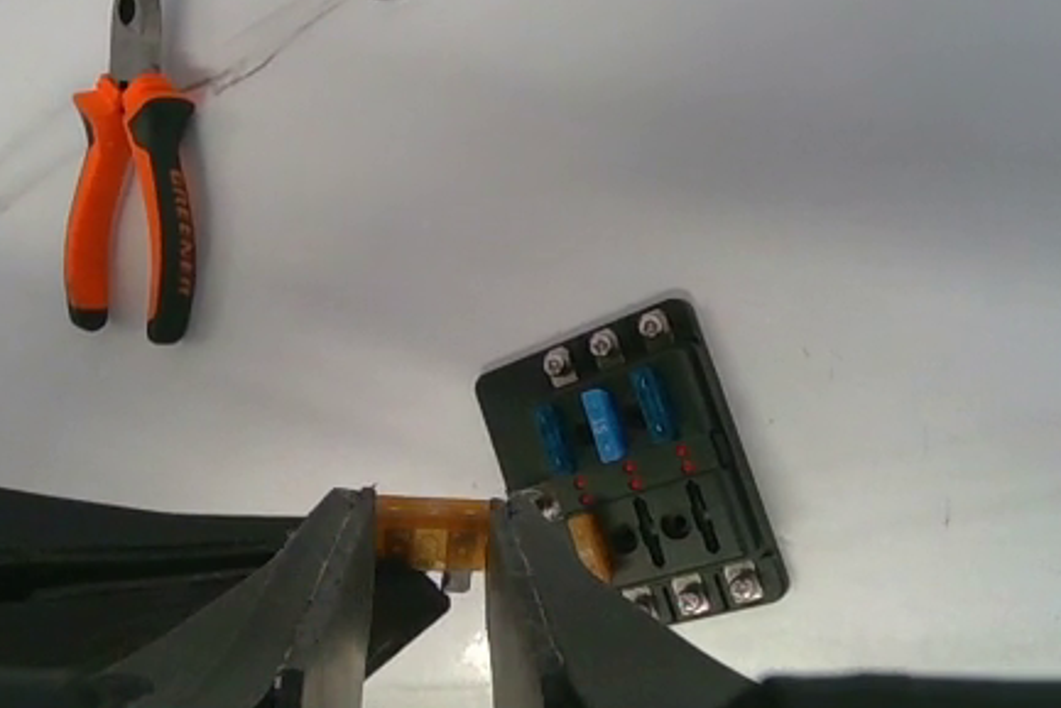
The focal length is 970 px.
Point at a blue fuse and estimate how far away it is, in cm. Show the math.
Pixel: (601, 410)
Edges: (595, 390), (616, 461)
Size in the image = sqrt((616 - 595)^2 + (461 - 390)^2) = 74 px
Actual size ≈ 1.9 cm
Depth = focal length * actual size / size in the image = 970 * 1.9 / 74 = 24.9 cm
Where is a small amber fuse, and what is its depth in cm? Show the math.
Pixel: (427, 532)
Edges: (430, 570), (434, 497)
Size in the image = sqrt((434 - 430)^2 + (570 - 497)^2) = 73 px
Actual size ≈ 1.1 cm
Depth = focal length * actual size / size in the image = 970 * 1.1 / 73 = 14.6 cm
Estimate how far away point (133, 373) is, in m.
0.380
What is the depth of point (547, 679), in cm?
8.2
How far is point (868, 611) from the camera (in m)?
0.242
